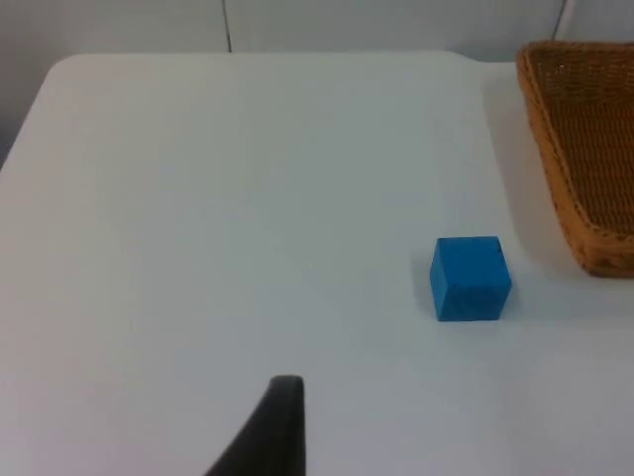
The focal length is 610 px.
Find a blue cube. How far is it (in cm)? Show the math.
Position in the image: (471, 279)
Edge pixels: (471, 237), (471, 320)
Apparent size = 320 - 237 = 83 px
True size: about 6.7 cm
Distance = focal length * true size / apparent size = 610 * 6.7 / 83 = 49.2 cm
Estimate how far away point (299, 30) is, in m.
0.734
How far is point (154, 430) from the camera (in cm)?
43.2
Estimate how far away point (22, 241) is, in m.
0.550
